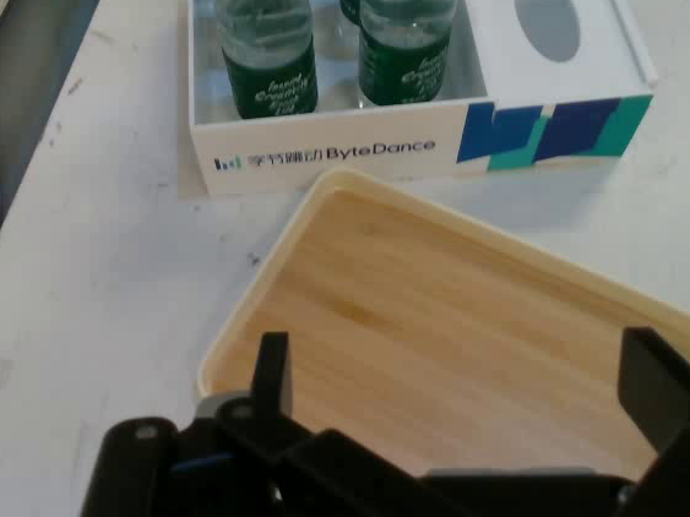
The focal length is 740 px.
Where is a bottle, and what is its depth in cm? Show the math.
Position in the image: (264, 14)
Opposite edges: (218, 25), (311, 17)
Span in pixels = √((311 - 218)² + (25 - 17)²) = 93 px
Real span ≈ 5.7 cm
Distance = focal length × real span / span in pixels = 740 × 5.7 / 93 = 45.4 cm
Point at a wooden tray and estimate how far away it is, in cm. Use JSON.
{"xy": [452, 346], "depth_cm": 47.3}
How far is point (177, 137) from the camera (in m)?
0.570
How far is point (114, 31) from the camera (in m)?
0.630
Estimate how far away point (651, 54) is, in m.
0.585
